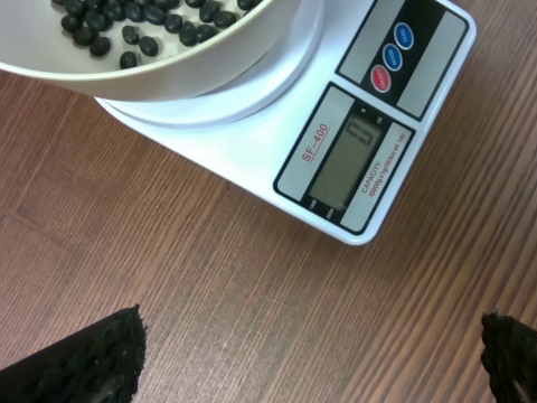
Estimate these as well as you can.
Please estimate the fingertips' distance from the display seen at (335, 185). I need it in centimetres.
Distance from the claw tips to the display seen at (335, 185) is estimated at 11.1 centimetres.
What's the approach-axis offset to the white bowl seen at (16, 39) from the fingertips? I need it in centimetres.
To be level with the white bowl seen at (16, 39), the gripper must still advance 9.3 centimetres.
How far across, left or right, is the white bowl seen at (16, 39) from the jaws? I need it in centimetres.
Taken left-right from the claw, the white bowl seen at (16, 39) is located 12.6 centimetres to the left.
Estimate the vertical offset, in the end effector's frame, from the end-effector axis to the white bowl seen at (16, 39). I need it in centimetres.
The up/down offset of the white bowl seen at (16, 39) from the tool axis, in the gripper's frame, is 6.7 centimetres up.
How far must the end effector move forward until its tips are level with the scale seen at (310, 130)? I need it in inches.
The forward offset of the scale seen at (310, 130) from the gripper's fingertips along the gripper's pointing direction is 4.9 inches.
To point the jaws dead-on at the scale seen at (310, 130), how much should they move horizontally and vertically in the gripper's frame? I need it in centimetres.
Aligning the claw with the scale seen at (310, 130) in the gripper's own frame takes 0.6 centimetres to the left and 2.1 centimetres up.
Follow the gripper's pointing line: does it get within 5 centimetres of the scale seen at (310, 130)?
yes
